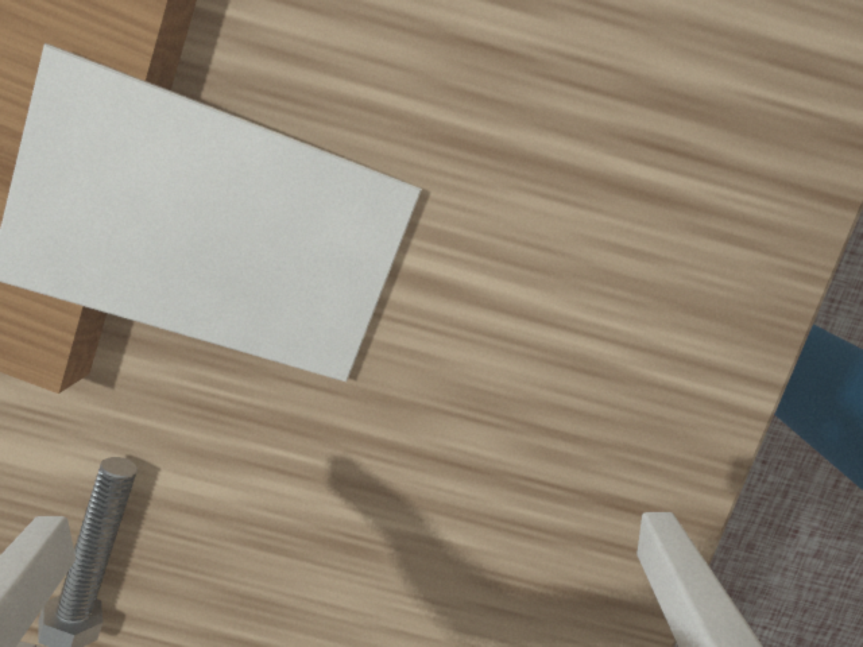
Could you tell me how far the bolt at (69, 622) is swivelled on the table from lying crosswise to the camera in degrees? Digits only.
68
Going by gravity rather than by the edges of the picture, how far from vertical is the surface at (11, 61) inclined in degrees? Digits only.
90
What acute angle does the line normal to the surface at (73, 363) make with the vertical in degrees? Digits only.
89
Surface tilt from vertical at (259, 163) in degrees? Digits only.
77
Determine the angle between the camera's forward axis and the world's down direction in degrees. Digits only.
15
